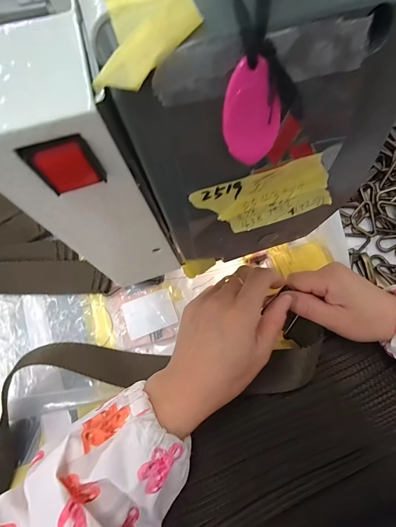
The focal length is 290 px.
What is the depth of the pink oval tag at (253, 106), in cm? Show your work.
Opposite edges: (246, 57), (246, 165)
True size ~ 3.6 cm
Apparent size = 165 - 57 = 108 px
Distance from the camera = focal length * true size / apparent size = 290 * 3.6 / 108 = 9.7 cm
